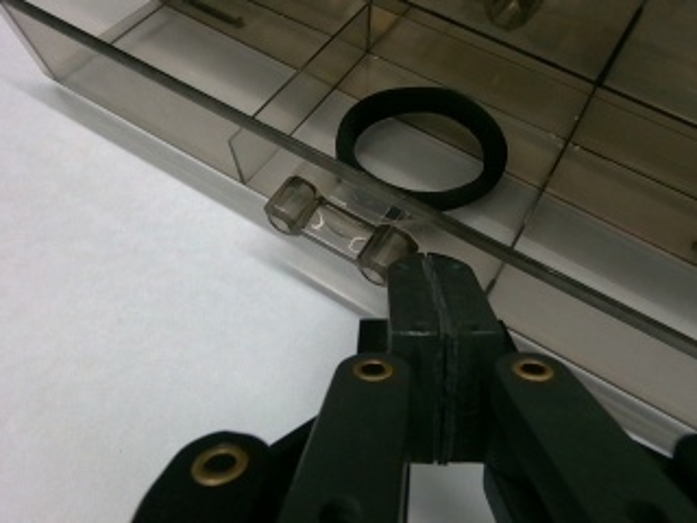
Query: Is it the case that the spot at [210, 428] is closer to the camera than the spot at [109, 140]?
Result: Yes.
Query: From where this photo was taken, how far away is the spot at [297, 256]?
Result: 12.6 centimetres.
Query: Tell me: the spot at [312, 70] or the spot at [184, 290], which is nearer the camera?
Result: The spot at [184, 290].
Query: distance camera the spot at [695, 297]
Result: 11.7 centimetres.
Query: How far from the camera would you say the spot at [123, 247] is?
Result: 12.9 centimetres.
